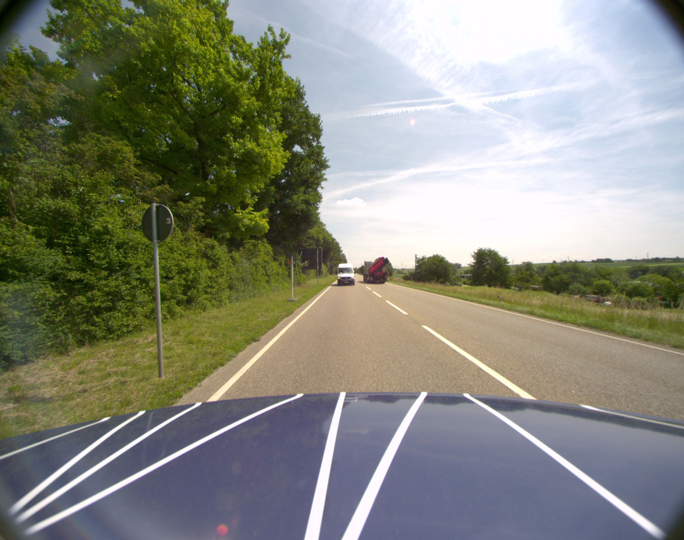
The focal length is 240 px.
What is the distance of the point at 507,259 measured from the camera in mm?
75155

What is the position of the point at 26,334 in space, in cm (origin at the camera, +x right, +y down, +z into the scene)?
(-523, 102, 396)

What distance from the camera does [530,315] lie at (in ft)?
29.0

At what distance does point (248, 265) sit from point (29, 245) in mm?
9768

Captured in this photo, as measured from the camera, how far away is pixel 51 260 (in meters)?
4.20

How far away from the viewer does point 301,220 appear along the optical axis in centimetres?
2535

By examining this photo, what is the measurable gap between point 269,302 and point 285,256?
985cm

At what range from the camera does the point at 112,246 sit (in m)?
5.18

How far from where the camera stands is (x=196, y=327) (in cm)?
686

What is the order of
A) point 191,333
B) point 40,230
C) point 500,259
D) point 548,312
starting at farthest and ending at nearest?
1. point 500,259
2. point 548,312
3. point 191,333
4. point 40,230

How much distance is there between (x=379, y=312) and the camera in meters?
9.55

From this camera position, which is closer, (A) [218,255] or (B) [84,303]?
(B) [84,303]

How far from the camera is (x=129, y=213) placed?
250 inches

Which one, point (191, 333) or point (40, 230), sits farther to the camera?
point (191, 333)

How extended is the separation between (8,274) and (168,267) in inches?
135

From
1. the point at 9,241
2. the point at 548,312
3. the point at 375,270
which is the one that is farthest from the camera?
the point at 375,270

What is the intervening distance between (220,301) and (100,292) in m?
5.10

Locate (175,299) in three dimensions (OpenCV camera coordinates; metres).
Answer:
(-5.27, 0.83, 7.52)

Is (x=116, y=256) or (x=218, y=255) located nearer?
(x=116, y=256)

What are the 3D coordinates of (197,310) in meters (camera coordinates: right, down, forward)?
(-5.20, 1.35, 8.57)

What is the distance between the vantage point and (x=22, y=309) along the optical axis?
3784 mm

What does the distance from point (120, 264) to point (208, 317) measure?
10.3 ft

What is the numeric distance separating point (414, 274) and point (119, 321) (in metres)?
77.6
